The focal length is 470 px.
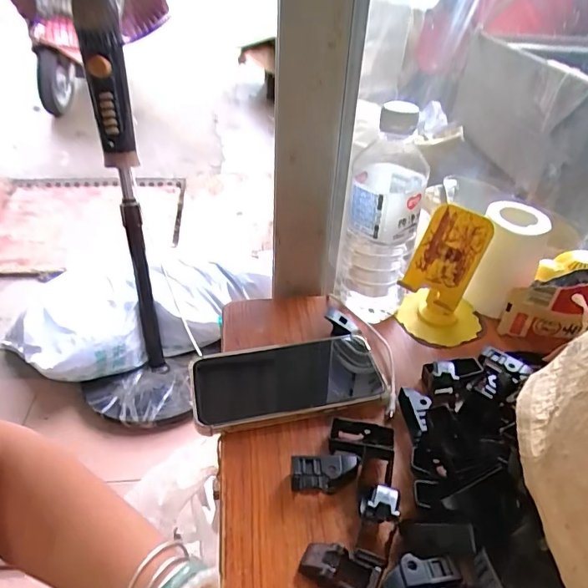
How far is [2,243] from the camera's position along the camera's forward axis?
169.9cm

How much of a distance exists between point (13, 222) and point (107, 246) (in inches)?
20.53

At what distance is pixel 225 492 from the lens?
0.340m

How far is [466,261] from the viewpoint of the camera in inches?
17.11

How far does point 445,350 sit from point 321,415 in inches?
6.38

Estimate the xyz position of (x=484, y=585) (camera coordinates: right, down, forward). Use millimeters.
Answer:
(112, 171, 275)

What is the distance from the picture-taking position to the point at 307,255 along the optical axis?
19.91 inches

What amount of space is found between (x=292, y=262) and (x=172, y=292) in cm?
75.3

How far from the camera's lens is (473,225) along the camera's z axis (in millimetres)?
432

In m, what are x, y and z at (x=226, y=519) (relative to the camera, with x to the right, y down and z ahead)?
(-0.047, 0.158, 0.327)

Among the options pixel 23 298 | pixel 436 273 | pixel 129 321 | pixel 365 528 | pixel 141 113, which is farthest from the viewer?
pixel 141 113

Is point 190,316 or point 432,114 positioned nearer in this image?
point 190,316

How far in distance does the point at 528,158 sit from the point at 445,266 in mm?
938

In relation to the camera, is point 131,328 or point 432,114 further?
point 432,114

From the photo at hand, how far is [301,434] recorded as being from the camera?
0.387 m

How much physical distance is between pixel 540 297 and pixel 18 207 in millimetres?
1980

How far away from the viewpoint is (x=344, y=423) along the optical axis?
0.379 m

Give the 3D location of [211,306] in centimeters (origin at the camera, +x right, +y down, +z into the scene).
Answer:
(-21.3, 3.1, 121.2)

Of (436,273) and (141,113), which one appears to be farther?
(141,113)

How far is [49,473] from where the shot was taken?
27.7cm

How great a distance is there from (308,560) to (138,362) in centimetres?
94.5

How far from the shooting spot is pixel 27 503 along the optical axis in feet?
0.882

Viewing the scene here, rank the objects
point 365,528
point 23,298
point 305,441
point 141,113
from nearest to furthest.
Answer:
point 365,528 → point 305,441 → point 23,298 → point 141,113
